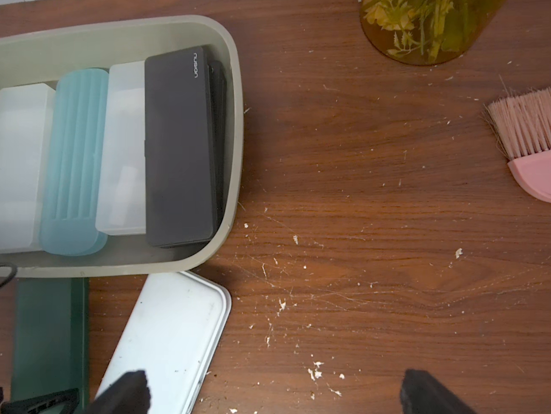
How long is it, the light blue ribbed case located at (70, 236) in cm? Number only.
22.2

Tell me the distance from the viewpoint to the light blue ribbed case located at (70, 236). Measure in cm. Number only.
32.5

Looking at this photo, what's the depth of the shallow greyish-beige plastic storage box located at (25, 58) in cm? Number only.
35.5

